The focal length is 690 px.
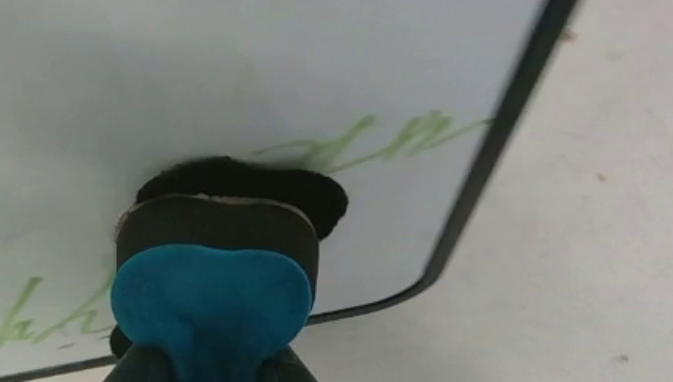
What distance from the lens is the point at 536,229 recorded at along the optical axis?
213mm

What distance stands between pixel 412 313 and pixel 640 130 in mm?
82

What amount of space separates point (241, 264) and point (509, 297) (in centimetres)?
13.0

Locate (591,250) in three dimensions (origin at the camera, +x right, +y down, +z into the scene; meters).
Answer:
(0.076, 0.018, 0.219)

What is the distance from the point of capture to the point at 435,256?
20.5 cm

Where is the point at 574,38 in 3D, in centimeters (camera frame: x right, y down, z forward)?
(6.2, -4.0, 19.9)

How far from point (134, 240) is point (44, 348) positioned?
3.40 inches

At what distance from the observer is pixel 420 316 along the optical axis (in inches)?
8.39

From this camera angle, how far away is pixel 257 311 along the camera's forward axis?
11.2 centimetres

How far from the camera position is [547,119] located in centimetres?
20.3

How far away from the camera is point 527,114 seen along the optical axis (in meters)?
0.20

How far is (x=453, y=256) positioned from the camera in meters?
0.21

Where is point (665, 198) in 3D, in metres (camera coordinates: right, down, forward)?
(0.096, 0.003, 0.220)

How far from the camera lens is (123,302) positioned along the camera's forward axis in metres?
0.11

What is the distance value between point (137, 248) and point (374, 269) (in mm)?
96

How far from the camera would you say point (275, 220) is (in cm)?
11.6
